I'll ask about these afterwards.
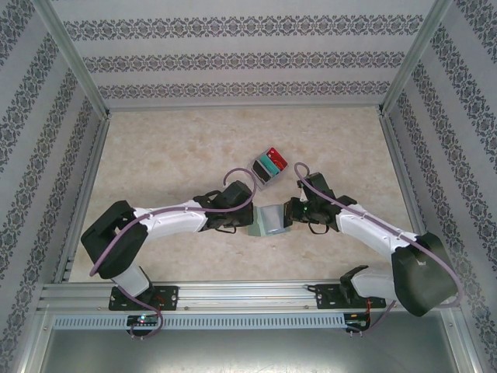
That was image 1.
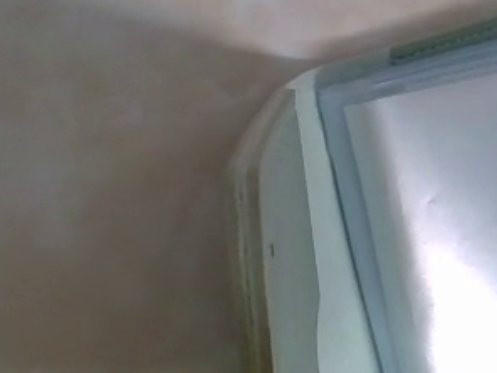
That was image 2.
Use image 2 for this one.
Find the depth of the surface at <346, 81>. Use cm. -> 14.1 cm.
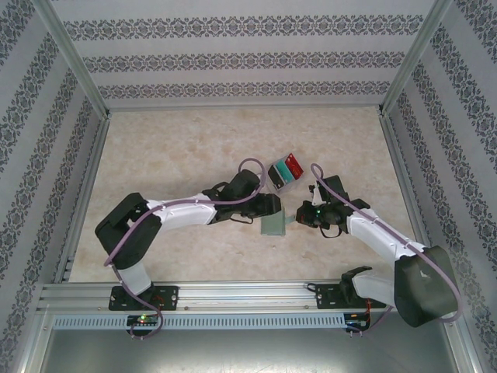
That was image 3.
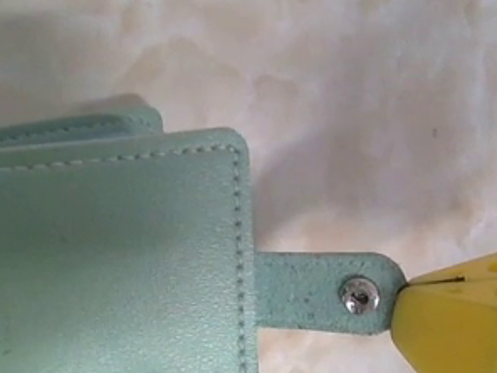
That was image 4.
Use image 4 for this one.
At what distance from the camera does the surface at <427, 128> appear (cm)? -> 25.7 cm.
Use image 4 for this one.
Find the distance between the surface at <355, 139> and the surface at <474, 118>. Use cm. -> 8.2 cm.
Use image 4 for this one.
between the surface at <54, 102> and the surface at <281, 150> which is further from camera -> The surface at <281, 150>.
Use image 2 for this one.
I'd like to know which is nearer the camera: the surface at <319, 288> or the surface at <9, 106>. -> The surface at <9, 106>.
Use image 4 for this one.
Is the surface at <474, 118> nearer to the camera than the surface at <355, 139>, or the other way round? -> The surface at <355, 139>.
